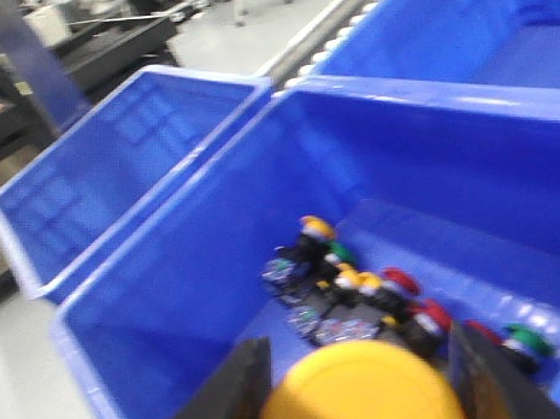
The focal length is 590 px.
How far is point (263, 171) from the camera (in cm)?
60.0
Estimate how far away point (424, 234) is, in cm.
58.4
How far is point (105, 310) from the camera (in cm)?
53.2
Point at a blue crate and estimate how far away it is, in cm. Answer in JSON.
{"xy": [70, 208], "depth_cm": 93.1}
